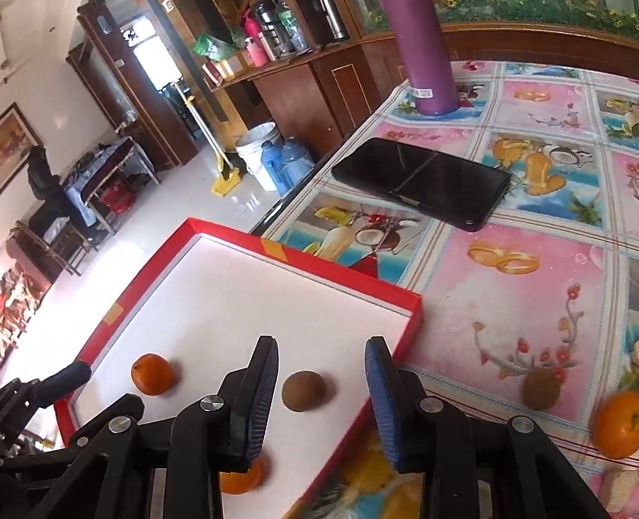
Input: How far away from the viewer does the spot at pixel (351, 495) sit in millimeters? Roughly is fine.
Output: Looks like 133 millimeters.
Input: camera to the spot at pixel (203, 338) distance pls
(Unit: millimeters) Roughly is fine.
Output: Somewhere near 236 millimeters.
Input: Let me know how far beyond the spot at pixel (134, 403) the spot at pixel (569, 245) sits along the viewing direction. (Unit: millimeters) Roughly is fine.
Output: It's 29 millimeters deeper.
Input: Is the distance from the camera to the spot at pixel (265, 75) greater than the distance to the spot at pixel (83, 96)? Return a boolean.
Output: False
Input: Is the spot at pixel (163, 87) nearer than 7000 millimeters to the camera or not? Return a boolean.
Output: True
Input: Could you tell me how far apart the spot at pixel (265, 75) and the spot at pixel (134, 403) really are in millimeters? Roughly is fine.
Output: Just about 1604 millimeters.
